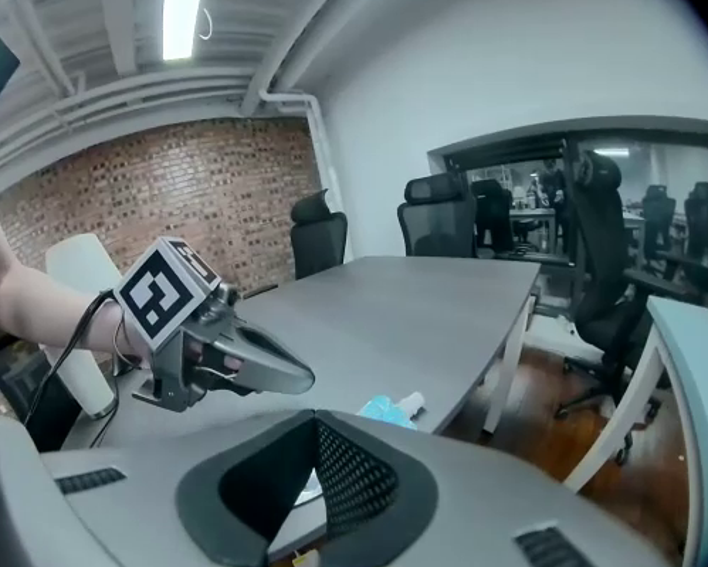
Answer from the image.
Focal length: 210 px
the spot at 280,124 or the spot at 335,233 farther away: The spot at 280,124
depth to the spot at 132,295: 0.1 metres
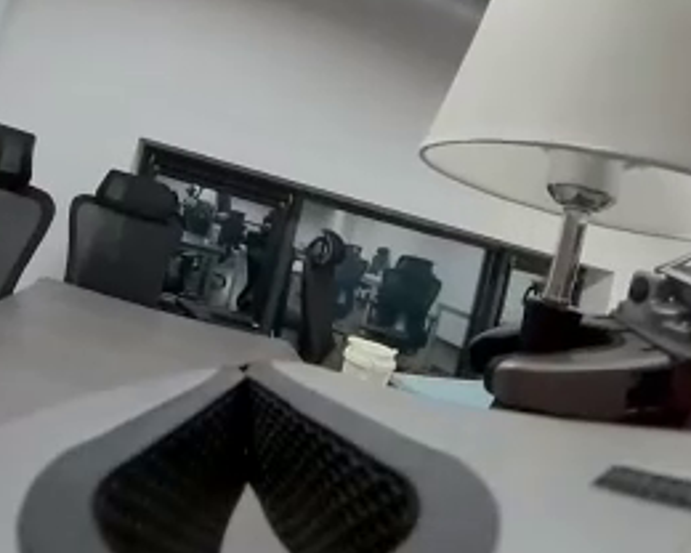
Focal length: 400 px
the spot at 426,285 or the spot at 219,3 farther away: The spot at 426,285
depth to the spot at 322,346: 1.8 metres
